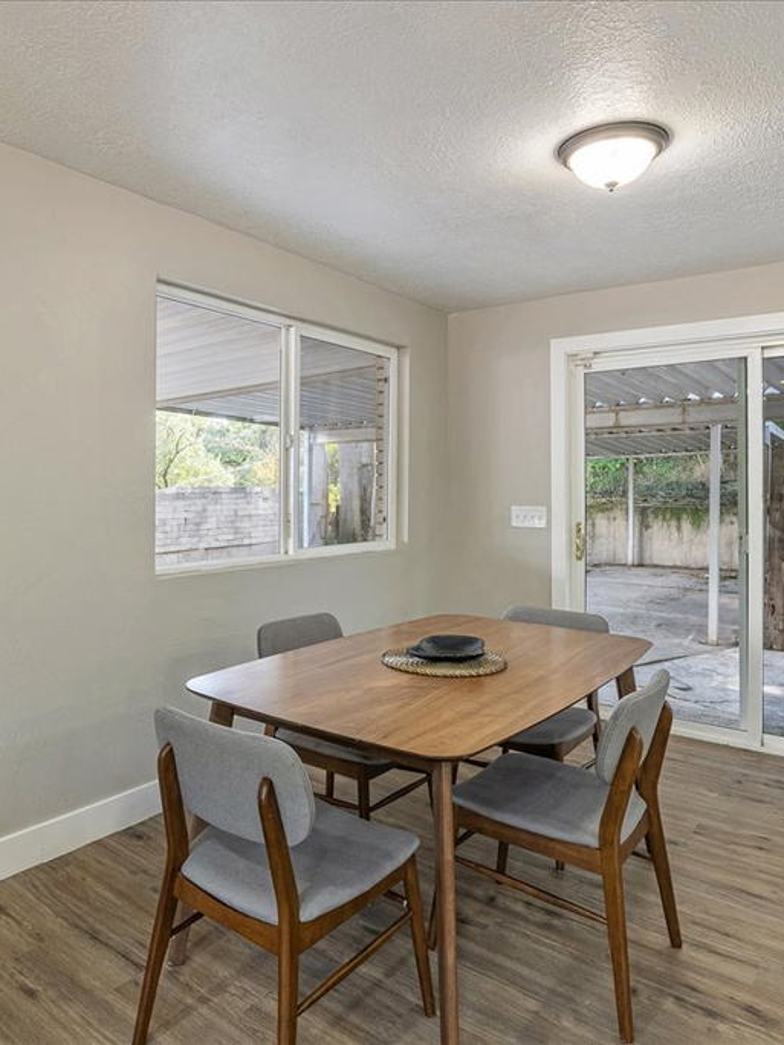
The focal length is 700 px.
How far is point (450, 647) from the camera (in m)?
2.264
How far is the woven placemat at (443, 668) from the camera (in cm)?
214.5
